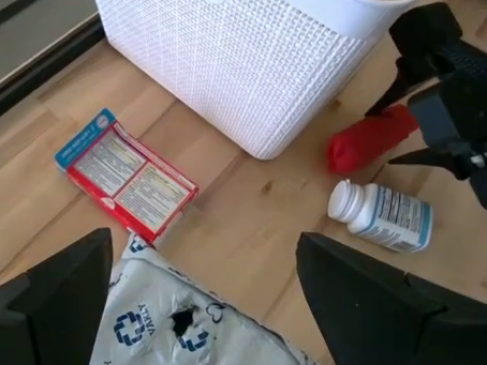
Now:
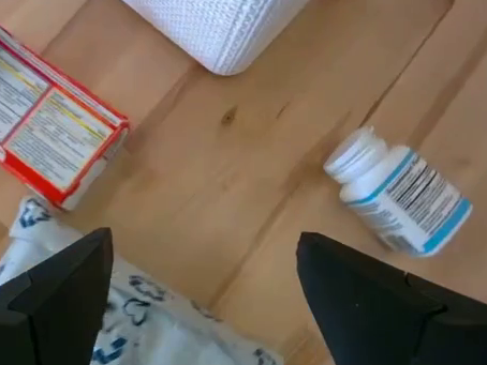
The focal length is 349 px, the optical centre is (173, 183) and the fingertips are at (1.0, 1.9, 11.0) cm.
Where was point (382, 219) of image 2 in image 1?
[384, 235]
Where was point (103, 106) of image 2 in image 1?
[182, 175]
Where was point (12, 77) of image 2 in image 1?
[121, 154]
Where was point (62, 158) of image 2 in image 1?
[154, 209]
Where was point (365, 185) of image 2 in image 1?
[364, 218]
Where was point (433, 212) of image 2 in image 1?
[412, 218]
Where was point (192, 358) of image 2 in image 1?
[256, 351]
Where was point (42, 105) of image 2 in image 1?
[140, 173]
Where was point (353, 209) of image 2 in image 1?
[362, 235]
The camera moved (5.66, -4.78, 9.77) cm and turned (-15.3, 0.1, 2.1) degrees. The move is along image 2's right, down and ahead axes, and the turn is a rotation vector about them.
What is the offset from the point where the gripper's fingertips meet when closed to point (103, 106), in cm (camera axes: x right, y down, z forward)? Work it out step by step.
Match in image 1: (182, 175)
Lens distortion: small
Corrected for the turn = (182, 175) rotated by (15.3, -0.1, -2.1) degrees = (180, 79)
Disparity in x = 180 - 103 = 77 px
Pixels from centre = 180 - 173 = 7 px
Depth = (focal length · move right - pixels from centre · move ahead) / disparity = (349 · 5.66 - 7 · 9.77) / 77 = (1975.34 - 68.39) / 77 = 1906.95 / 77 = 24.8 cm
Right of the camera = (x - centre x) · depth / focal length = (103 - 173) · 24.8 / 349 = -5.0 cm
Down from the camera = (y - centre y) · depth / focal length = (106 - 183) · 24.8 / 349 = -5.5 cm
Offset = (right, down, depth) - fingertips = (-5.0, -5.5, 24.8) - (1.0, 1.9, 11.0) = (-6.0, -7.4, 13.8) cm
If I closed now, would that point be between the fingertips? no
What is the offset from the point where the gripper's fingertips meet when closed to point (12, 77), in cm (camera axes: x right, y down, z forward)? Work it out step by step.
Match in image 1: (121, 154)
Lens distortion: small
Corrected for the turn = (121, 154) rotated by (15.3, -0.1, -2.1) degrees = (114, 58)
Disparity in x = 114 - 12 = 102 px
Pixels from centre = 114 - 173 = -59 px
Depth = (focal length · move right - pixels from centre · move ahead) / disparity = (349 · 5.66 - (-59) · 9.77) / 102 = (1975.34 - (-576.43)) / 102 = 2551.77 / 102 = 25.0 cm
Right of the camera = (x - centre x) · depth / focal length = (12 - 173) · 25.0 / 349 = -11.5 cm
Down from the camera = (y - centre y) · depth / focal length = (77 - 183) · 25.0 / 349 = -7.6 cm
Offset = (right, down, depth) - fingertips = (-11.5, -7.6, 25.0) - (1.0, 1.9, 11.0) = (-12.5, -9.5, 14.0) cm
If I closed now, would that point be between the fingertips? no
